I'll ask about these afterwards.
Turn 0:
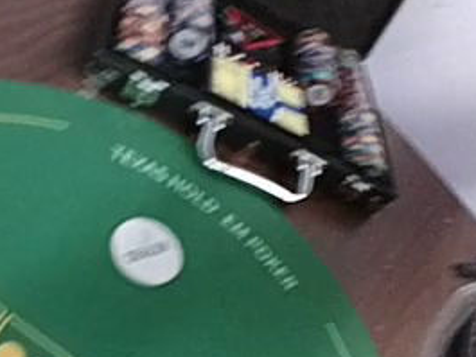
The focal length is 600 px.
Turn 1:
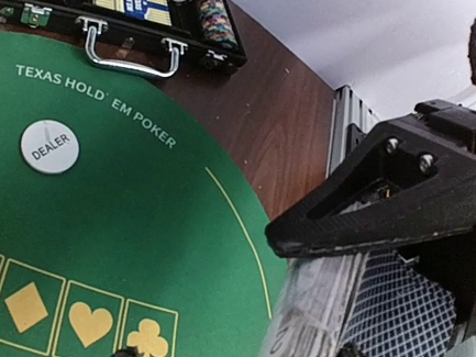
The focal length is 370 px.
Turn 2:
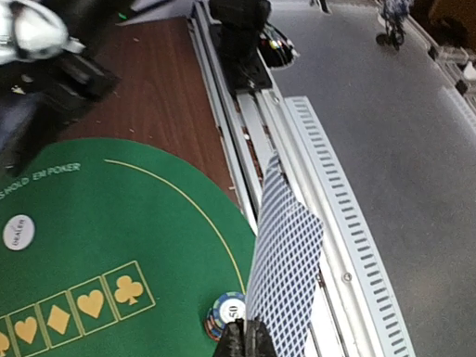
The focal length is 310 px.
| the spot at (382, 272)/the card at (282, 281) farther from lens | the spot at (382, 272) |
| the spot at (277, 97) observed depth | 18in |
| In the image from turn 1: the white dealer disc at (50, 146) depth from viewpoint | 10in |
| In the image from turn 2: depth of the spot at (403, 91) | 20in |
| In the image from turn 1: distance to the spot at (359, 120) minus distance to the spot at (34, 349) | 18in |
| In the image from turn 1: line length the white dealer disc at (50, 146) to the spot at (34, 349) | 6in |
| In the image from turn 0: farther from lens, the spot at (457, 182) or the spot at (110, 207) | the spot at (457, 182) |
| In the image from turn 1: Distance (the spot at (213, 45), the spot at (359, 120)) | 14in |
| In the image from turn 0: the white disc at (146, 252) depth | 15in |
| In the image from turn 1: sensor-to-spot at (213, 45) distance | 16in |
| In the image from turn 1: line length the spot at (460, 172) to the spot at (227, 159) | 11in |
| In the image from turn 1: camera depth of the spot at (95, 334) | 9in |
